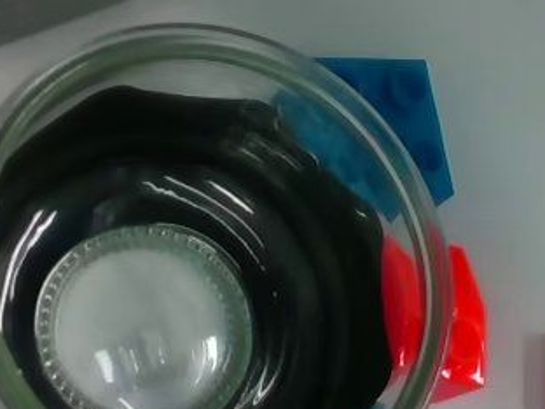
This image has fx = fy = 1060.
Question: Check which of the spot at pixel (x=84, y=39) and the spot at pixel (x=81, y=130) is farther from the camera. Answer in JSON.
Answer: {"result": "spot at pixel (x=84, y=39)"}

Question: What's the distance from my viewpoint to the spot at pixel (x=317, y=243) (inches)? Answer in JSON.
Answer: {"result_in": 7.6}

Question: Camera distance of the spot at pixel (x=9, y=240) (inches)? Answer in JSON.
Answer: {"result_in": 6.9}

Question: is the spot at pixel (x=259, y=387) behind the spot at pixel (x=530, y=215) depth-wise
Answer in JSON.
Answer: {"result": false}

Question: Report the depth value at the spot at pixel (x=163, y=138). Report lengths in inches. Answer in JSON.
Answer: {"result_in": 7.2}

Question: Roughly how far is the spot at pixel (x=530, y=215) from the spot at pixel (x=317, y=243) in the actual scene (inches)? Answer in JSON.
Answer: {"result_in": 2.7}

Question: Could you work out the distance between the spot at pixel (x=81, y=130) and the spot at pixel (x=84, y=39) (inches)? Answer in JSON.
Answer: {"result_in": 1.8}

